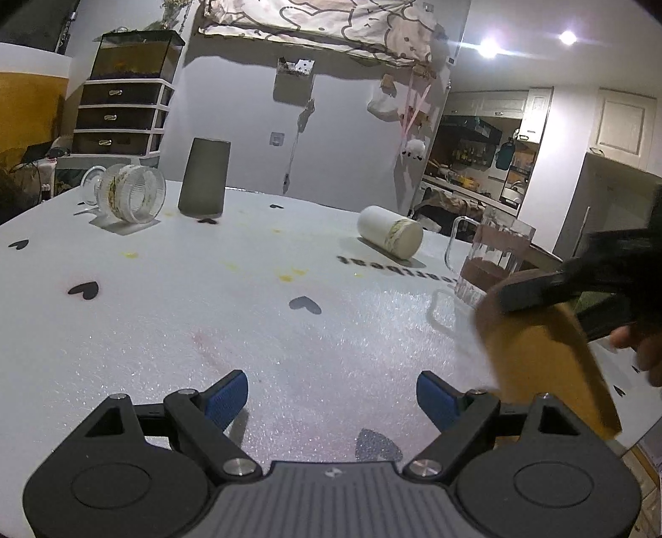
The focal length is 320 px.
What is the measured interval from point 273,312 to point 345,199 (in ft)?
3.702

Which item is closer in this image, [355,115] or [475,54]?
[355,115]

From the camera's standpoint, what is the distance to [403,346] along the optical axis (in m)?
0.245

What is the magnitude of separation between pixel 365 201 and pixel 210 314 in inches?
46.79

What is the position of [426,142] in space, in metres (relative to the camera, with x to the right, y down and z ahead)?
(0.415, -0.566, 1.269)

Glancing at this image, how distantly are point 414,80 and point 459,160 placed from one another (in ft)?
8.142

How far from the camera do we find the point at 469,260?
1.245ft

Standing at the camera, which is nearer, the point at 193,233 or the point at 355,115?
the point at 193,233

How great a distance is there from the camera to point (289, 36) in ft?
3.117

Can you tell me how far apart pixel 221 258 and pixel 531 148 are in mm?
2471

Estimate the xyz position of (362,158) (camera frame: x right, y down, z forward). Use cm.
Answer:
(12.8, -46.2, 125.5)

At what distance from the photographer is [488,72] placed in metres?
1.947

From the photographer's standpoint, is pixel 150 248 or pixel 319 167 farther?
pixel 319 167

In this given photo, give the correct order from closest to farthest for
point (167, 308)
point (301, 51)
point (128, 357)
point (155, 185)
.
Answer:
point (128, 357), point (167, 308), point (155, 185), point (301, 51)

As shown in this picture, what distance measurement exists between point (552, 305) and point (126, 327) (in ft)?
0.846

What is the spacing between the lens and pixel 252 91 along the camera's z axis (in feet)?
3.461

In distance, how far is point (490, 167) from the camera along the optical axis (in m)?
2.816

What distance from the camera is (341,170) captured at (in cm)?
126.0

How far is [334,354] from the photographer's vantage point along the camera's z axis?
0.212 metres

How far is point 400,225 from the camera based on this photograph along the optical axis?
44.7 centimetres

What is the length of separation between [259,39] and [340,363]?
122.4 cm

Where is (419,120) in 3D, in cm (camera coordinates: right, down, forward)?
(37.5, -64.4, 121.3)

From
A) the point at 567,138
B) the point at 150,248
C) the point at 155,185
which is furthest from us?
the point at 567,138
